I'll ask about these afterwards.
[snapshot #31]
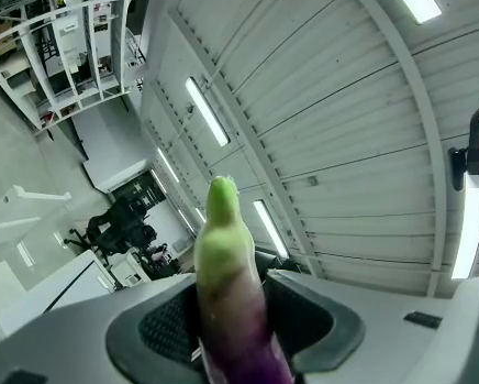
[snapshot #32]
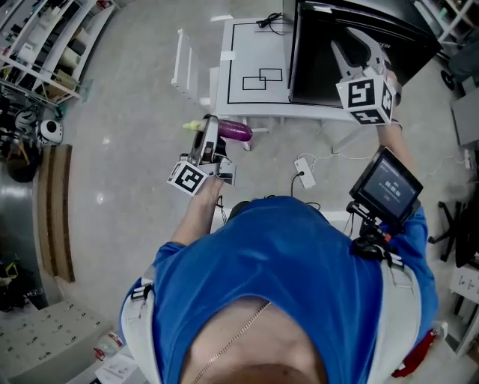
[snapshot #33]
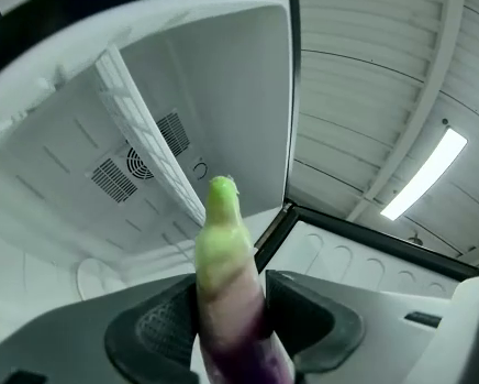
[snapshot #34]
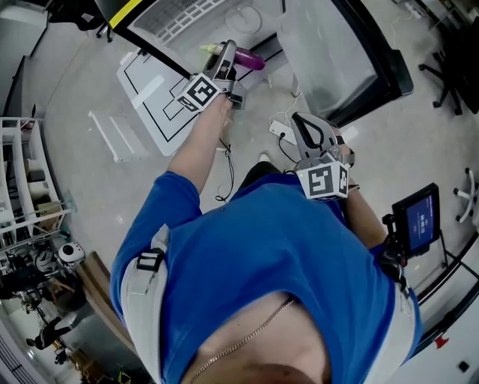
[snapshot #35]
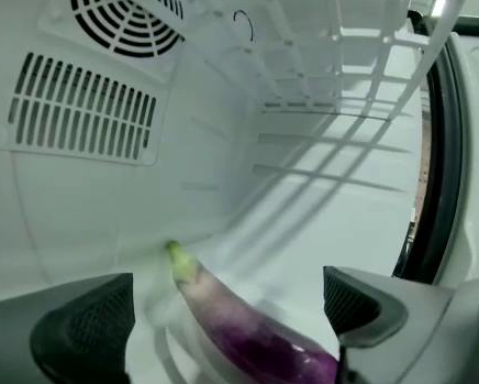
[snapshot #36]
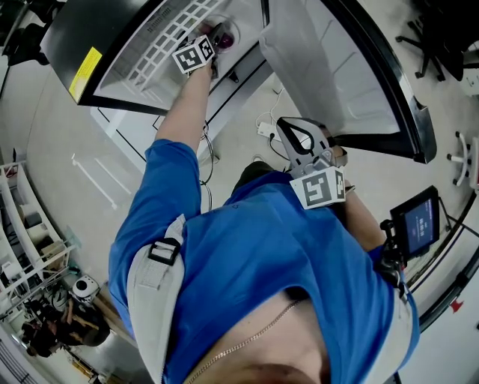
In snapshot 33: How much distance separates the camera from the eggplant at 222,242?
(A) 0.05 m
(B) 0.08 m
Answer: B
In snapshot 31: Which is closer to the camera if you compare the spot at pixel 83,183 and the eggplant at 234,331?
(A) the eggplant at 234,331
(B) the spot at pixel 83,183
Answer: A
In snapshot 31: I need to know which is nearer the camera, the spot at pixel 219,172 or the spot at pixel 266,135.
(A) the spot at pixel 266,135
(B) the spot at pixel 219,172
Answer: A
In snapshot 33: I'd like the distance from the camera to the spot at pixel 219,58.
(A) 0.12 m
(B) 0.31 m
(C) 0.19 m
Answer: C
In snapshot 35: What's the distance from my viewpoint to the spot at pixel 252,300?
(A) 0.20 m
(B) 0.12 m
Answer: A
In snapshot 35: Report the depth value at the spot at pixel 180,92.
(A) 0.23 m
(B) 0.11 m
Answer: B
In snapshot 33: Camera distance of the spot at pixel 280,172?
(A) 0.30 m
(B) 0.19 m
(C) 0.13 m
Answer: A
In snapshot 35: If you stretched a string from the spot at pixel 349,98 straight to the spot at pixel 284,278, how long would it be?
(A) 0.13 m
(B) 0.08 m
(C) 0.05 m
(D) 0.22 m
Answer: D
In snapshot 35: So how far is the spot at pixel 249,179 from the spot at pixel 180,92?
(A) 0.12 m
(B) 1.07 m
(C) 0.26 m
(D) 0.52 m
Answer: A
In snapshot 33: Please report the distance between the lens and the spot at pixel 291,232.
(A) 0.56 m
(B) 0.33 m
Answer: B
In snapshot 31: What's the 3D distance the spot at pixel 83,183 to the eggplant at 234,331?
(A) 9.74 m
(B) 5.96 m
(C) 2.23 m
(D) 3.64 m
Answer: B
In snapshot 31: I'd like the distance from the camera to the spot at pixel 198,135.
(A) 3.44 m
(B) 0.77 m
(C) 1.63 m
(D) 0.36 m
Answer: A
